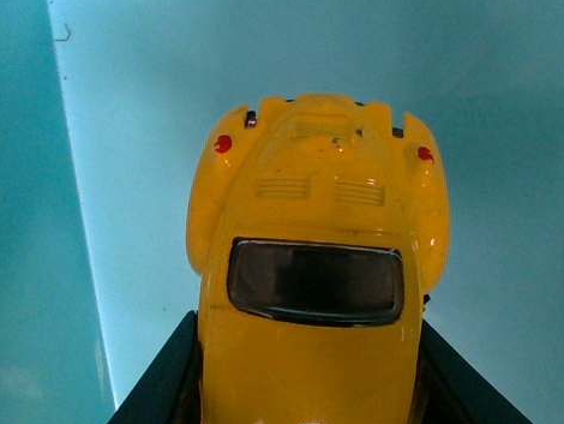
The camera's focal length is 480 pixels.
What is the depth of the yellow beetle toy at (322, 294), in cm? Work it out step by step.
Real span ≈ 3.7 cm
Opposite edges: (201, 294), (426, 294)
Span in pixels = 426 - 201 = 225 px
Distance = focal length × real span / span in pixels = 480 × 3.7 / 225 = 7.9 cm
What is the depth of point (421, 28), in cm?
15.1
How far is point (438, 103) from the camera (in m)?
0.15
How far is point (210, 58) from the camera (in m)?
0.17
